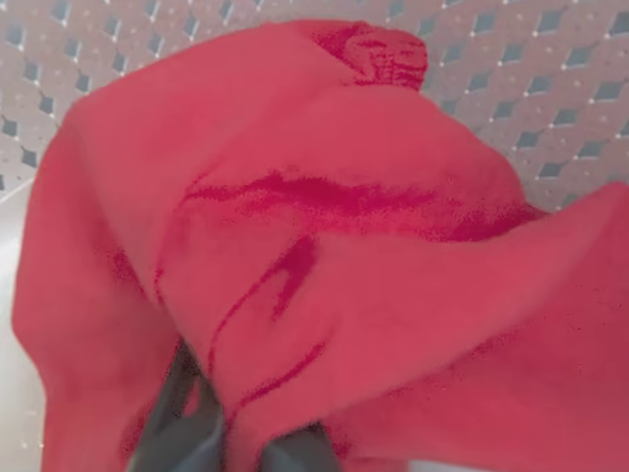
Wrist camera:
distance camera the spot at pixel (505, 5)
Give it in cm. 17.6 cm
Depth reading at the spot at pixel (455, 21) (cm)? 19.0 cm
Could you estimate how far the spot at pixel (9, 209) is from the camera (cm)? 18.5 cm
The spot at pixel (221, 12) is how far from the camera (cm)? 18.2 cm
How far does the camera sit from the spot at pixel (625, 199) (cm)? 17.1 cm
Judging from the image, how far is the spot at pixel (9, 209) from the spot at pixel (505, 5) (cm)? 15.9 cm
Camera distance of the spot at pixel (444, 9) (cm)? 18.9 cm
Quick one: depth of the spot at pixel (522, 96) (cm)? 19.1 cm
